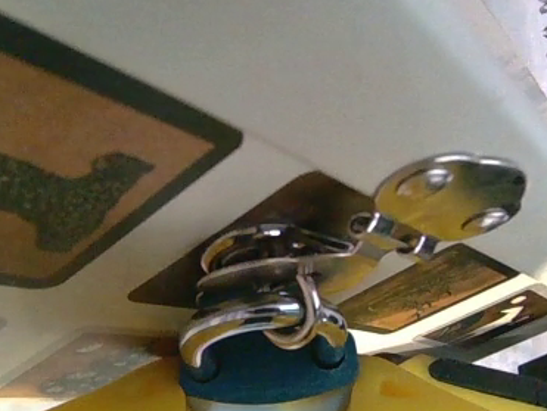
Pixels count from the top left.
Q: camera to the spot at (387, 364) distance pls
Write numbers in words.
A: nine centimetres
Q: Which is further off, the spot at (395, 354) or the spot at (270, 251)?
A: the spot at (395, 354)
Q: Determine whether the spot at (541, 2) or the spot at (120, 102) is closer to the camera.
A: the spot at (120, 102)
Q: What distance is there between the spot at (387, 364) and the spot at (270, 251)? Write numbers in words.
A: three centimetres
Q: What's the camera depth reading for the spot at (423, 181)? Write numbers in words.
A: seven centimetres
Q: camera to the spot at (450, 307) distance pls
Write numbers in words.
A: twelve centimetres
